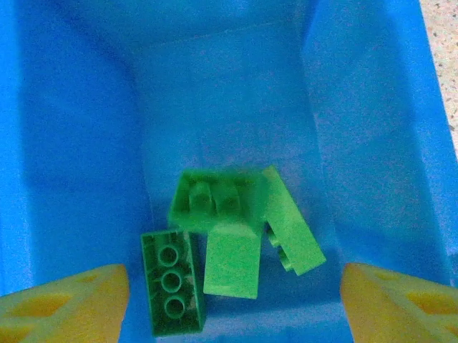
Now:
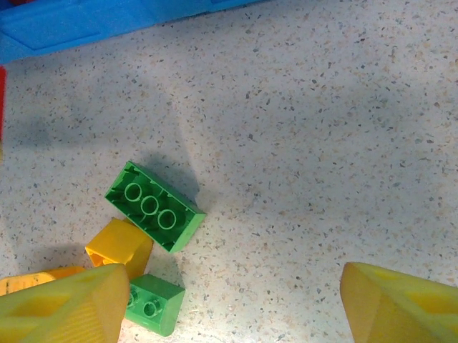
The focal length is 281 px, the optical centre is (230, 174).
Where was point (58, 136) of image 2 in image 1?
out of view
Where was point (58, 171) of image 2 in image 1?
out of view
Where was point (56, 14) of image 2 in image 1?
out of view
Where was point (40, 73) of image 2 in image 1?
out of view
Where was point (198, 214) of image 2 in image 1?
out of view
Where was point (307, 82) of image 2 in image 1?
out of view
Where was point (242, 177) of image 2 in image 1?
out of view
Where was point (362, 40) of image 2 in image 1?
out of view
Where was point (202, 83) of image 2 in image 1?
out of view
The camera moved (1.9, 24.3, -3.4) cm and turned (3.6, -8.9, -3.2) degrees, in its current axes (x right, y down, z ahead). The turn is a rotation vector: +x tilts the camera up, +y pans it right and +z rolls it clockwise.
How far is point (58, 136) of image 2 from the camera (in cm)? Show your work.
In image 1: out of view, so can't triangulate
Depth by eye ≈ 24.1 cm
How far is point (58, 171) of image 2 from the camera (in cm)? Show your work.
In image 1: out of view, so can't triangulate
Depth by eye ≈ 23.5 cm
